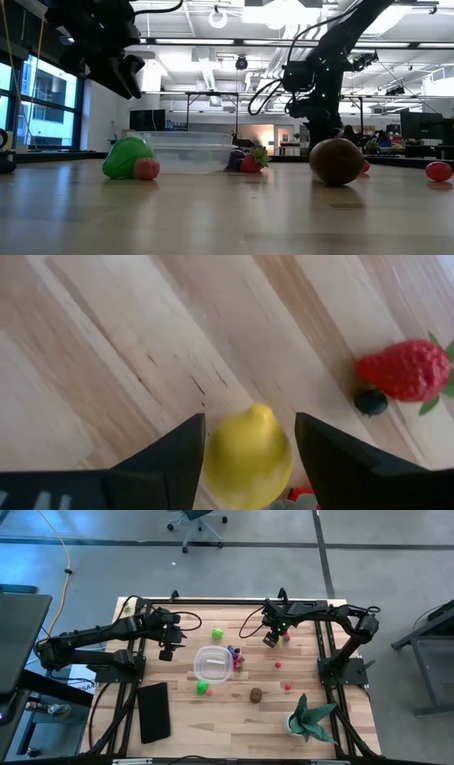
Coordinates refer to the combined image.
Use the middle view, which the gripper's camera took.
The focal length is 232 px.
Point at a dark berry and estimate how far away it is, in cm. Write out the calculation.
Pixel: (371, 402)
Edges: (368, 390), (373, 415)
Span in the image = sqrt((373 - 368)^2 + (415 - 390)^2) = 25 px
Actual span ≈ 1.4 cm
Depth = focal length * actual span / span in the image = 232 * 1.4 / 25 = 13.0 cm
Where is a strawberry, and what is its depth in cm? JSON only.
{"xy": [404, 367], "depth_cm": 10.5}
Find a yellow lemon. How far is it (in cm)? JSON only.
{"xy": [247, 457], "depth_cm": 10.0}
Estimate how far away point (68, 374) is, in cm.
13.2
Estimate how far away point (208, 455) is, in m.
0.109
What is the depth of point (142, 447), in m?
0.140
